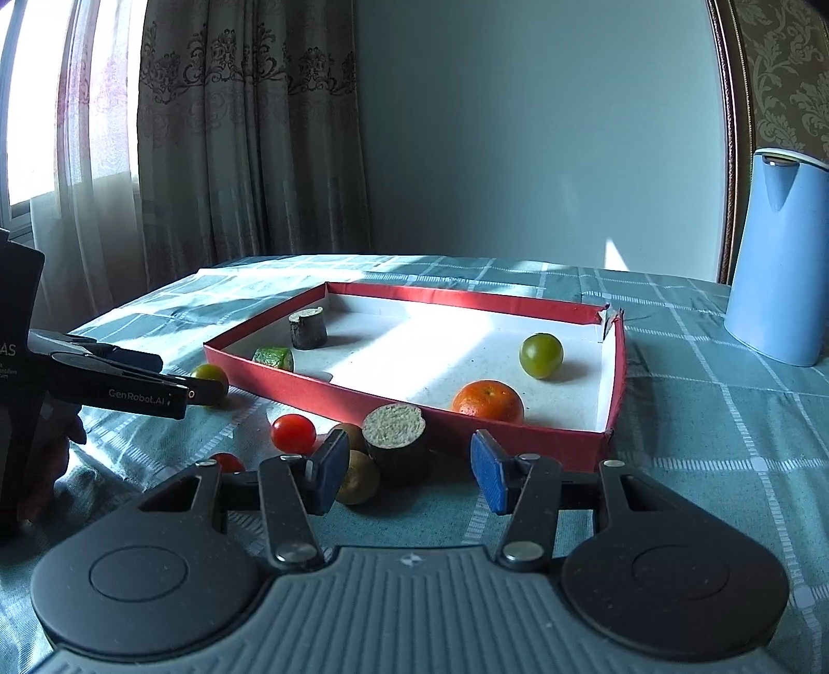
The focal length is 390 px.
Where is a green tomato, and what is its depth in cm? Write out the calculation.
Location: (542, 352)
Opposite edges: (525, 371), (557, 338)
Span in the image = √((557 - 525)² + (371 - 338)²) = 46 px
Physical span ≈ 3.4 cm
Distance = focal length · physical span / span in the image = 390 · 3.4 / 46 = 28.8 cm
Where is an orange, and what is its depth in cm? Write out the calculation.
Location: (487, 398)
Opposite edges: (457, 393), (523, 406)
Span in the image = √((523 - 457)² + (406 - 393)²) = 67 px
Physical span ≈ 3.9 cm
Distance = focal length · physical span / span in the image = 390 · 3.9 / 67 = 22.7 cm
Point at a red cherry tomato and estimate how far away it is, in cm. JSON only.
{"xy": [291, 434], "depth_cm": 21.9}
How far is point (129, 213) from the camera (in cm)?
79.2
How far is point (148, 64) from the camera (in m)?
0.649
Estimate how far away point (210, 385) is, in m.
0.261
